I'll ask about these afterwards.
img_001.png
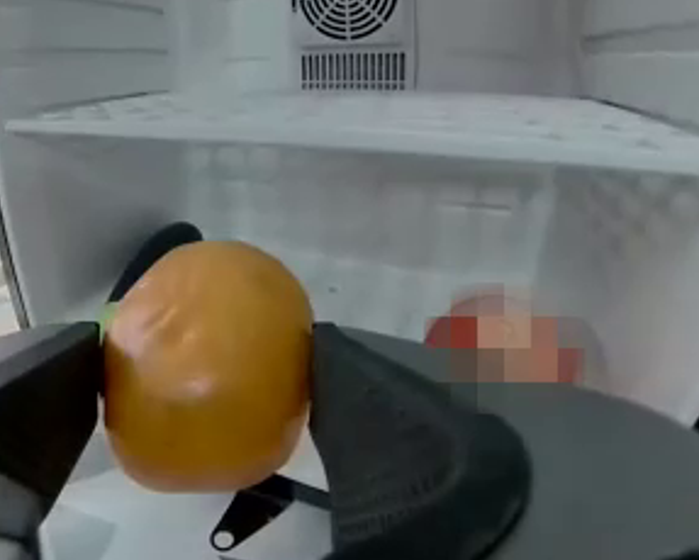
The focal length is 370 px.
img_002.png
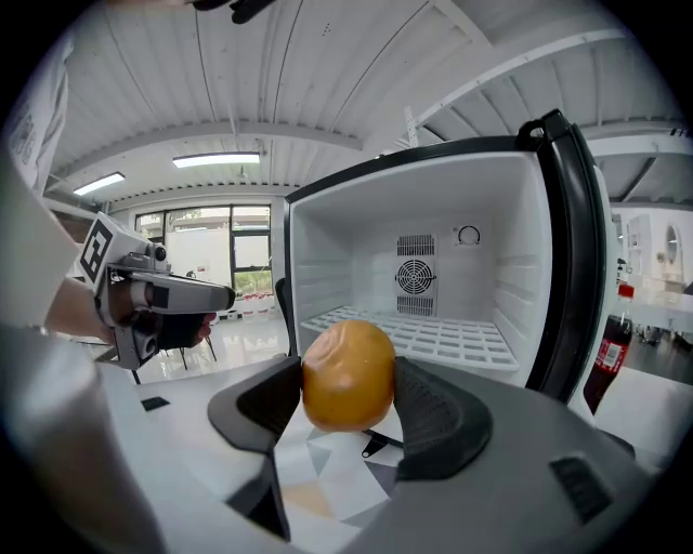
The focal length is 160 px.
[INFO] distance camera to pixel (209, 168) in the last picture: 82.6 in
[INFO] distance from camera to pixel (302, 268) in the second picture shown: 12.7 in
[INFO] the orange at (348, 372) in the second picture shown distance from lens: 3.2 in
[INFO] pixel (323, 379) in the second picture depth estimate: 3.2 in
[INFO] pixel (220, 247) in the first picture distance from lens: 4.2 in
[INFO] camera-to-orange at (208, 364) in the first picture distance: 3.5 in
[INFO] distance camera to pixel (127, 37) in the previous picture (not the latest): 8.4 in
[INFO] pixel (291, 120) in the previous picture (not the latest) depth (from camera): 5.3 in
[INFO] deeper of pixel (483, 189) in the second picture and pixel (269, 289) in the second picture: pixel (269, 289) in the second picture
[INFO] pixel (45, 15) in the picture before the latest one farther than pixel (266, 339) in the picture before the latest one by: 1.5 in
